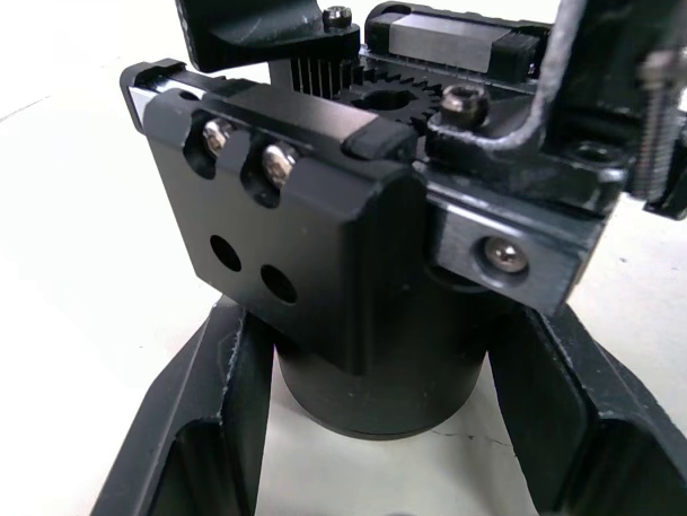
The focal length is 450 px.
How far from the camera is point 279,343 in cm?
8.1

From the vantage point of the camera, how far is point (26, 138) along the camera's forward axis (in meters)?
0.190

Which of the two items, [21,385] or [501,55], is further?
[21,385]

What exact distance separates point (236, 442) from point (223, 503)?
0.034 ft

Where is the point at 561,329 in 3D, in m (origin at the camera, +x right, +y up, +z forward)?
(0.033, -0.011, 0.068)

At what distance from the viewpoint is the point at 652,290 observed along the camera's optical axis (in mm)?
115

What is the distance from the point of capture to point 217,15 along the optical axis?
69mm

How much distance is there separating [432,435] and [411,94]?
0.216 feet

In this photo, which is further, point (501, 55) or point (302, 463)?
point (302, 463)

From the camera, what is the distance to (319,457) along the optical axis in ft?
0.289

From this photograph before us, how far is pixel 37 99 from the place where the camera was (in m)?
0.217

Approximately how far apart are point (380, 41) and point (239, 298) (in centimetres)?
4.9

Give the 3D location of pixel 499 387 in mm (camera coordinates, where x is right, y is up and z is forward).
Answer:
(28, -23, 80)

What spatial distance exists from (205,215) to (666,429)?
0.219 feet

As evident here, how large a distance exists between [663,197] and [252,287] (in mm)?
58

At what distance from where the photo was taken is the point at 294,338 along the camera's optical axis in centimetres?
6.3

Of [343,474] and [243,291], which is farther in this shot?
[343,474]

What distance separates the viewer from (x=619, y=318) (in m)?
0.109

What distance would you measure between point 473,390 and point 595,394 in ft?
0.120

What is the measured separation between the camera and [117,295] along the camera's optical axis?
0.118 meters

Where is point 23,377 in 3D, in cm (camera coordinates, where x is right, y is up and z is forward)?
(-7.4, -2.7, 10.1)
